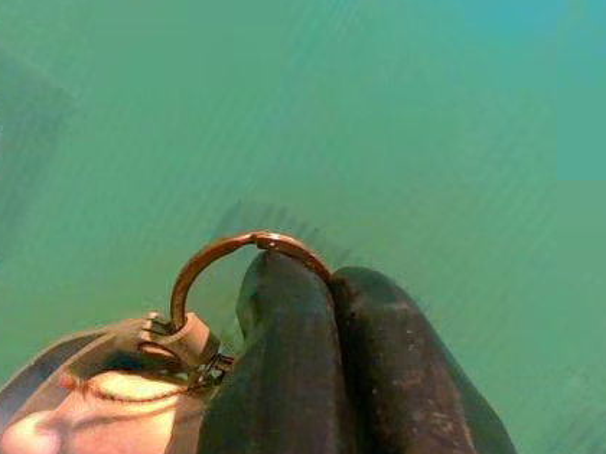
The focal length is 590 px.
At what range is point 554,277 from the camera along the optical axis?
0.148 meters

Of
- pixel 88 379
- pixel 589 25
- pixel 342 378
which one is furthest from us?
pixel 589 25

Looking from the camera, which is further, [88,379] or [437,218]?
[437,218]

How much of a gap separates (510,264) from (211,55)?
94mm

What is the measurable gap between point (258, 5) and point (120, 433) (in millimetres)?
110

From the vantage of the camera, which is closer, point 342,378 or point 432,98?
point 342,378

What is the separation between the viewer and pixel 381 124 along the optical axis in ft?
0.489

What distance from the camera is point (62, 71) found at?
16.2 centimetres

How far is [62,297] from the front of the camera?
0.546 feet

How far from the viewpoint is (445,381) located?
6.5cm

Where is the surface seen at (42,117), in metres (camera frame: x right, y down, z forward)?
(-0.075, -0.031, 0.164)

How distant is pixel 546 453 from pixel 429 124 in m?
0.091

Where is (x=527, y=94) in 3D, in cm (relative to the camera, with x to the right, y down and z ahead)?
(5.4, -3.2, 14.4)

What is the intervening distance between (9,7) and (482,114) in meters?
0.134

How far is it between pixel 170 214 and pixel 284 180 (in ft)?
0.109

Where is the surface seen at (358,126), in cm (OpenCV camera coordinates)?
(1.4, -2.6, 15.0)

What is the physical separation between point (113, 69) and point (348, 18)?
0.214 feet

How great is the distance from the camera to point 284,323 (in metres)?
0.072

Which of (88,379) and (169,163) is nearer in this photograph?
(88,379)

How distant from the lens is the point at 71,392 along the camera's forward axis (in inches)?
3.72

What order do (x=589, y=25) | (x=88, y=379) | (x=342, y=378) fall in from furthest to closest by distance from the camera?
(x=589, y=25)
(x=88, y=379)
(x=342, y=378)

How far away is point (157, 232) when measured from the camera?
16.1 centimetres

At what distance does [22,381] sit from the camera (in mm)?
99
